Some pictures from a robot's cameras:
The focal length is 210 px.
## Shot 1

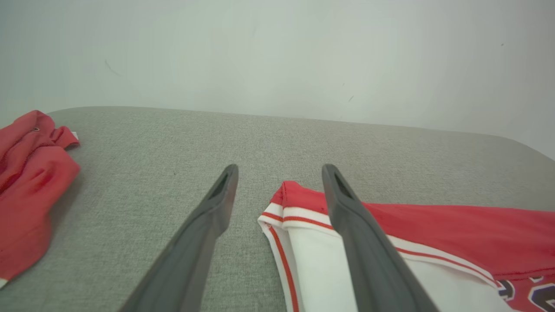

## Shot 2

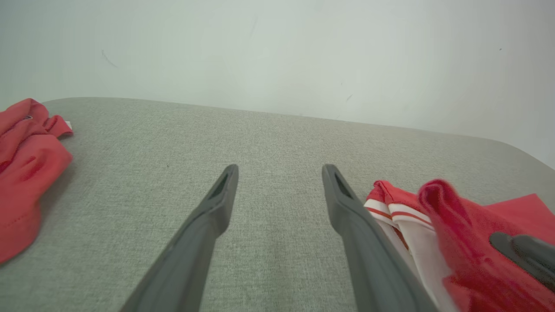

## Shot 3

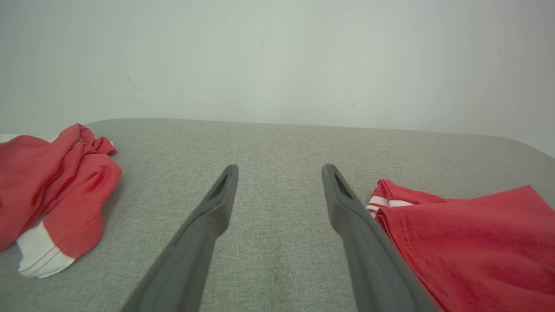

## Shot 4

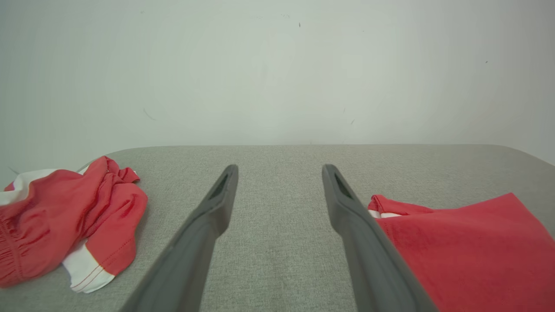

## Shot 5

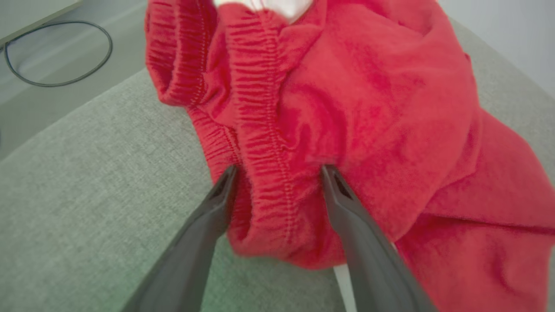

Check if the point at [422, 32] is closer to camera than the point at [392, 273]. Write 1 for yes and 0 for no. 0
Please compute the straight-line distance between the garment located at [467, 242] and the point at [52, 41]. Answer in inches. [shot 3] 30.3 inches.
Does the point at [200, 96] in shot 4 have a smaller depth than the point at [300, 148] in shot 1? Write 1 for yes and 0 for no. 0
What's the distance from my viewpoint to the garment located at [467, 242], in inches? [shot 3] 6.6 inches.
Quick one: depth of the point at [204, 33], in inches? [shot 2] 17.0 inches.
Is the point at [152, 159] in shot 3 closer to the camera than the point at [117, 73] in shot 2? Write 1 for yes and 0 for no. 1
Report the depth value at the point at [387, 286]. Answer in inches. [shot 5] 2.2 inches.
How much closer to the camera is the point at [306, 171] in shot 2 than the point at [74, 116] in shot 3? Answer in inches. 11.4 inches.
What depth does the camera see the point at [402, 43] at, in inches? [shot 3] 19.6 inches.
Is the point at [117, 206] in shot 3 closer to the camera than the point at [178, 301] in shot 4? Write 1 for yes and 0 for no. 0
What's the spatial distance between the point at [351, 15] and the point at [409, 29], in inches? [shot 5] 1.3 inches.
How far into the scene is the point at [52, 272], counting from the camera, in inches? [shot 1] 5.0 inches.
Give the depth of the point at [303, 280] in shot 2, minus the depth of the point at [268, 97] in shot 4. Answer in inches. -16.3 inches.
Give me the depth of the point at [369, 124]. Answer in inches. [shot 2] 15.8 inches.
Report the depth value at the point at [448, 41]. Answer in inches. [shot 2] 18.9 inches.
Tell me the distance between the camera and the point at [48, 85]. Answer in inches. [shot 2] 17.8 inches.
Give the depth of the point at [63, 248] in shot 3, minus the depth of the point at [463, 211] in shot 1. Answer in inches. -2.1 inches.
